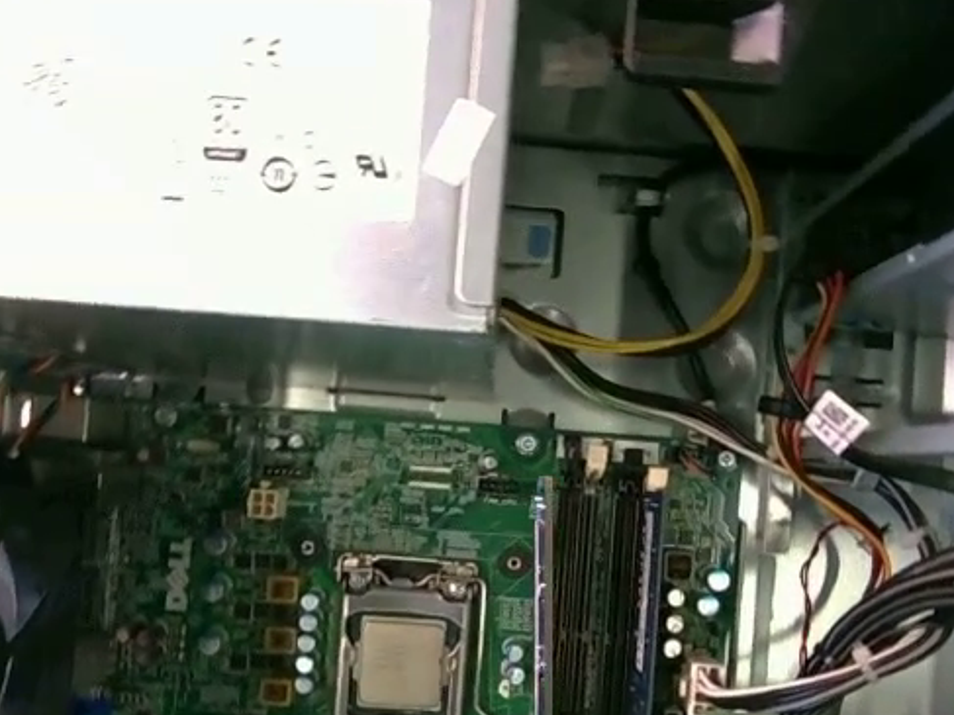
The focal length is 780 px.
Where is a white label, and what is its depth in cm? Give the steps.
Pixel: (835, 422)
Edge pixels: (813, 405), (854, 438)
Apparent size = √((854 - 813)² + (438 - 405)²) = 53 px
Physical size ≈ 1.3 cm
Distance = focal length × physical size / apparent size = 780 × 1.3 / 53 = 19.1 cm
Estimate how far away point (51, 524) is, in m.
0.219
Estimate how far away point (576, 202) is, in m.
0.296
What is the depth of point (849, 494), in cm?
29.1
